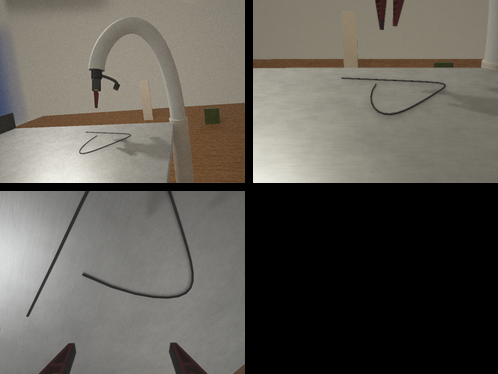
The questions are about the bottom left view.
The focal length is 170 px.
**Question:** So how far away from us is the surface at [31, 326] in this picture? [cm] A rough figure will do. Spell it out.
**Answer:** twenty-six centimetres

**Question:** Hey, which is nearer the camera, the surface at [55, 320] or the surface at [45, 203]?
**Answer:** the surface at [45, 203]

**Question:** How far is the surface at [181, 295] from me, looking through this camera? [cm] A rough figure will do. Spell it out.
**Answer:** thirty centimetres

